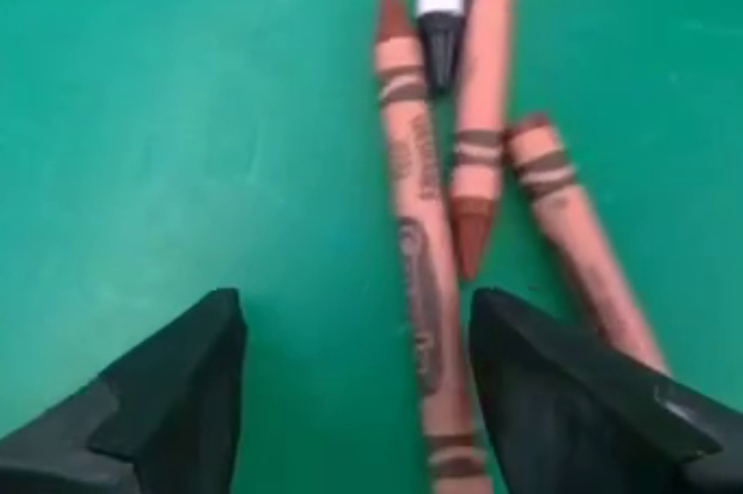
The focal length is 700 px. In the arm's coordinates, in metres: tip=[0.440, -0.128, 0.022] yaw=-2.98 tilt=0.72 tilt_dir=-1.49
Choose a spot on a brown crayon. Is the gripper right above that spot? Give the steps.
Brown crayon: pixel (462, 486)
Going straight down, the gripper lands at: (352, 331)
Offset right in the picture ≈ 0.016 m
Offset up in the picture ≈ -0.024 m
Picture right, in the arm's axes = (cos(yaw), sin(yaw)) = (cos(-2.98), sin(-2.98)) = (-0.987, -0.161)
Picture up, in the arm's axes = (-sin(yaw), cos(yaw)) = (0.161, -0.987)
Move = offset right · picture right + offset up · picture up = 0.016 · (-0.987, -0.161) + (-0.024) · (0.161, -0.987) = (-0.020, 0.021) m
New position = tip + move = (0.440, -0.128) + (-0.020, 0.021) = (0.420, -0.107) m
Distance to move = √((-0.020)² + 0.021²) = 0.029 m
Lined up (within 0.02 m)? 0.029 ≥ 0.02, so no
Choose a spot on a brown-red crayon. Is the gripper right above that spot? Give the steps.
Brown-red crayon: pixel (562, 206)
Going straight down, the gripper lands at: (352, 331)
Offset right in the picture ≈ 0.034 m
Offset up in the picture ≈ 0.019 m
Picture right, in the arm's axes = (cos(yaw), sin(yaw)) = (cos(-2.98), sin(-2.98)) = (-0.987, -0.161)
Picture up, in the arm's axes = (-sin(yaw), cos(yaw)) = (0.161, -0.987)
Move = offset right · picture right + offset up · picture up = 0.034 · (-0.987, -0.161) + 0.019 · (0.161, -0.987) = (-0.030, -0.024) m
New position = tip + move = (0.440, -0.128) + (-0.030, -0.024) = (0.410, -0.152) m
Distance to move = √((-0.030)² + (-0.024)²) = 0.038 m
Lined up (within 0.02 m)? 0.038 ≥ 0.02, so no
